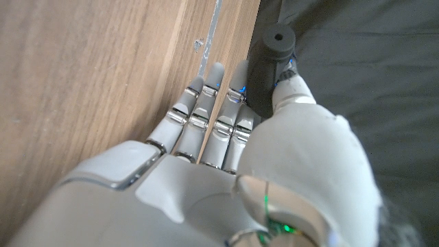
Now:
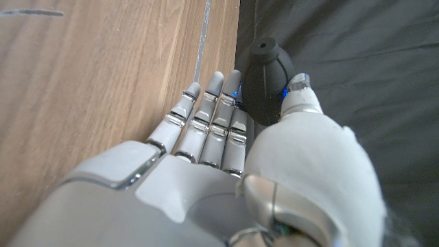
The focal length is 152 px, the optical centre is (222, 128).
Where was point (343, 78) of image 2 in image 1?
[377, 57]
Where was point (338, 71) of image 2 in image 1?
[373, 47]
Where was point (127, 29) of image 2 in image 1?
out of view
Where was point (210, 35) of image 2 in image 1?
out of view
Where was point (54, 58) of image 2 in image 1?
out of view
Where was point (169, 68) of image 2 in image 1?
[185, 9]
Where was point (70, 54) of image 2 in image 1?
out of view
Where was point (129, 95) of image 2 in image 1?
[139, 32]
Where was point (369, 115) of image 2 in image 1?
[391, 103]
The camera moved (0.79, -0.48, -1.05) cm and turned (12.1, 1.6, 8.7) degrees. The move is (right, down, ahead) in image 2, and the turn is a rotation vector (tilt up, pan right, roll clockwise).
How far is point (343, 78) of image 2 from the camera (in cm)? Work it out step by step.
In image 1: (377, 57)
Lens distortion: small, but non-square pixels can throw off triangulation
Estimated depth ≈ 49.1 cm
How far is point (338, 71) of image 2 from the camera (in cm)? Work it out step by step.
In image 1: (373, 47)
Lens distortion: small, but non-square pixels can throw off triangulation
Estimated depth ≈ 50.0 cm
